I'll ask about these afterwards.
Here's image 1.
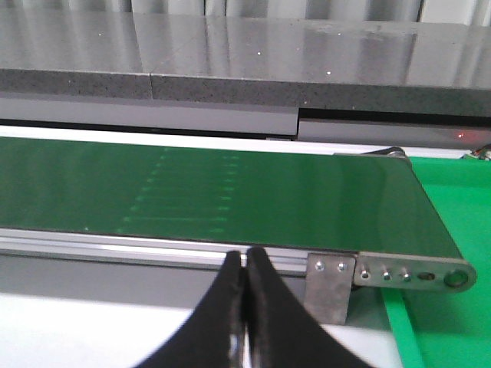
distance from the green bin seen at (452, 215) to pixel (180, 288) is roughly 306 millimeters
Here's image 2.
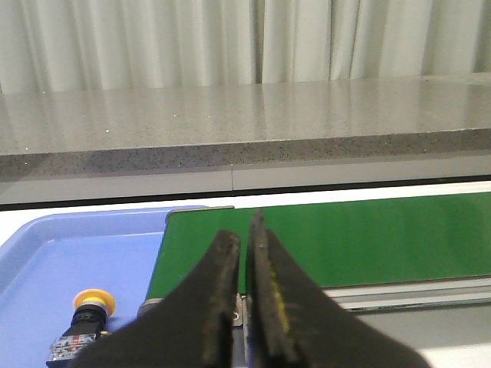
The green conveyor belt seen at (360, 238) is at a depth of 370 millimeters.
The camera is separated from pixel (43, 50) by 1068 millimeters.
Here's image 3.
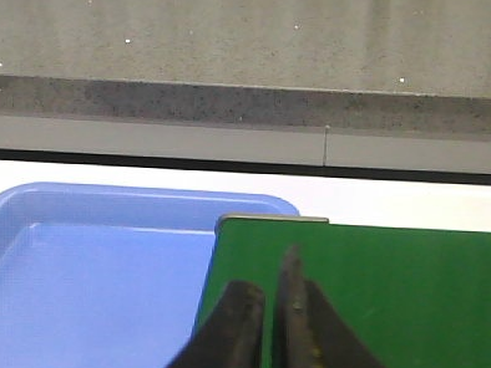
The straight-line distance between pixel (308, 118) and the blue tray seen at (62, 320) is 290 millimeters.
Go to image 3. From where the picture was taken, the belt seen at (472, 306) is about 358 millimeters away.
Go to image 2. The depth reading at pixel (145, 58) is 1090 millimeters.
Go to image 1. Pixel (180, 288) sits 323 millimeters from the camera.
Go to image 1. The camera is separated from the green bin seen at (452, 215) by 421 millimeters.
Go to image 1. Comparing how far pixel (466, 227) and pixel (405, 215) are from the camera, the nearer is pixel (405, 215).
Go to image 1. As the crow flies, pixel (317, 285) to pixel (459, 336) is 115 millimeters.
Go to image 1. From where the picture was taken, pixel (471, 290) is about 326 millimeters away.
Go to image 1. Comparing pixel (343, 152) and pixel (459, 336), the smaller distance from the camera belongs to pixel (459, 336).
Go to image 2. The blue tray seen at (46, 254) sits 492 millimeters from the camera.
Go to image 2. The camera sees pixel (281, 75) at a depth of 1126 millimeters.
